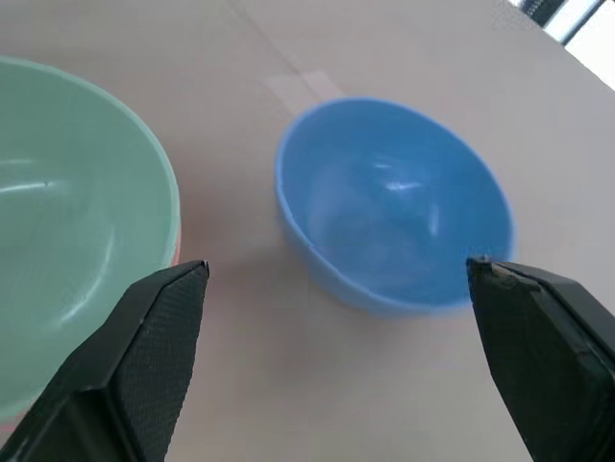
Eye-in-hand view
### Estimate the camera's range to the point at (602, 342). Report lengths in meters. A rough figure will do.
0.06

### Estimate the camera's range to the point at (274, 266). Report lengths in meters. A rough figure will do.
0.21

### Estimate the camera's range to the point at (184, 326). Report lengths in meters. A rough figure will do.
0.08

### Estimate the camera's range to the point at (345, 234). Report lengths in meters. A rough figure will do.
0.24

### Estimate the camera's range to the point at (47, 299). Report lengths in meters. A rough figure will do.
0.17

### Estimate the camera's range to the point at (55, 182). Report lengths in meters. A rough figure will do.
0.19

